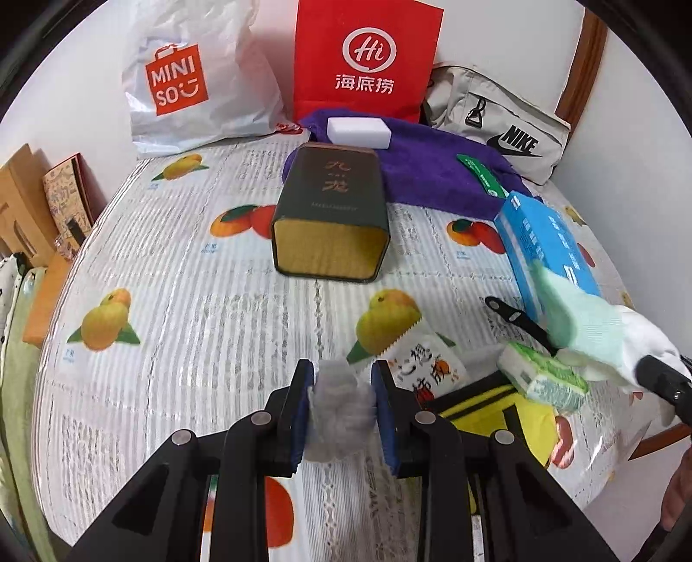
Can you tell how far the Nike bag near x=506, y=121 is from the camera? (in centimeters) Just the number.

33.6

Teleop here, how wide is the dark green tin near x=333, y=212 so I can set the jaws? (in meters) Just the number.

0.075

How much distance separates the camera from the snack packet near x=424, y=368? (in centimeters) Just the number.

17.1

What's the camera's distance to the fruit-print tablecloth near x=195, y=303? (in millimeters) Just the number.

188

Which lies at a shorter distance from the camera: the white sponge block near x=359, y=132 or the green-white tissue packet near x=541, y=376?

green-white tissue packet

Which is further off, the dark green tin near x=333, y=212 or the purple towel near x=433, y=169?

purple towel

